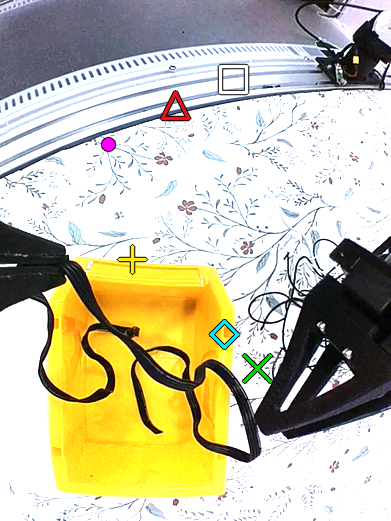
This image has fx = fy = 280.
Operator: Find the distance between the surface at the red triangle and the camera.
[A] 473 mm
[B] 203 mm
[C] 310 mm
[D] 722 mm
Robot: [C]
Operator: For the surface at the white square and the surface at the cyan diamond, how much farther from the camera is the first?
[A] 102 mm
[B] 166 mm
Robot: [B]
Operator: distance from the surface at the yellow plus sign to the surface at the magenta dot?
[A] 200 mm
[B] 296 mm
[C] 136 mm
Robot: [C]
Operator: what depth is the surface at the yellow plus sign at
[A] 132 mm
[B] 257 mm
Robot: [B]
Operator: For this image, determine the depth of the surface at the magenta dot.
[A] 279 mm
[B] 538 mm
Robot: [A]
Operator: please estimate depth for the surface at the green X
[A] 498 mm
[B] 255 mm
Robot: [B]
